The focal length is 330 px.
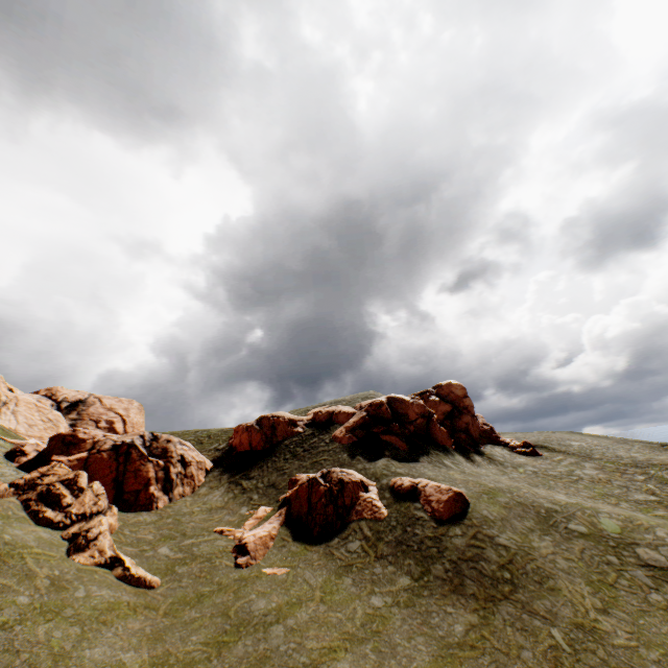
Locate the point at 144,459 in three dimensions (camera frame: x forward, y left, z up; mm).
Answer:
(26938, 15279, -10144)

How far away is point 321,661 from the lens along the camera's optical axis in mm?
12625

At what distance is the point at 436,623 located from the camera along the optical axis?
14.4 meters

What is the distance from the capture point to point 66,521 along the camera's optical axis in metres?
18.3

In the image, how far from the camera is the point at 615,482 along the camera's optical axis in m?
30.4

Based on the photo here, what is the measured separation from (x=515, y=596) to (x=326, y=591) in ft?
29.0

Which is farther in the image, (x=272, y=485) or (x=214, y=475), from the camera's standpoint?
(x=214, y=475)

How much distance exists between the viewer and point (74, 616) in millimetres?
13164

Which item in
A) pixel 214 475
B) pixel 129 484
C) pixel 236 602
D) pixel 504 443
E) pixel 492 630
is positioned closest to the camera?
pixel 492 630

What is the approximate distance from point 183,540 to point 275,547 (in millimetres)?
5859

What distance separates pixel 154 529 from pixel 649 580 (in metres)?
28.0

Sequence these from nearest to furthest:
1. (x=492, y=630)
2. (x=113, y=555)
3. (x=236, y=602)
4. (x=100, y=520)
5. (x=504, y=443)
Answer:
(x=492, y=630), (x=236, y=602), (x=113, y=555), (x=100, y=520), (x=504, y=443)

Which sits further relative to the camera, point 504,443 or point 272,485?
point 504,443

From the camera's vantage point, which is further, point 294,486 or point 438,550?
point 294,486

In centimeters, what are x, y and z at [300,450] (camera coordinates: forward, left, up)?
(3164, 321, -1102)

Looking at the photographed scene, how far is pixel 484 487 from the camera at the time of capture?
79.0ft

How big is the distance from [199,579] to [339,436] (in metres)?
16.0

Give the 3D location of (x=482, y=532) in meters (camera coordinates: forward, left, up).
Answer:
(18.92, -8.43, -11.26)

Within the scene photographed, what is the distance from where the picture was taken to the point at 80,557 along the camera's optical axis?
16.2 metres

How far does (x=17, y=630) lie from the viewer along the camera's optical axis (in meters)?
11.8

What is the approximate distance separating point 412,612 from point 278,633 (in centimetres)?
600

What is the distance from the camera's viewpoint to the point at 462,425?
129 feet

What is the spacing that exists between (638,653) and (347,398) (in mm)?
29587
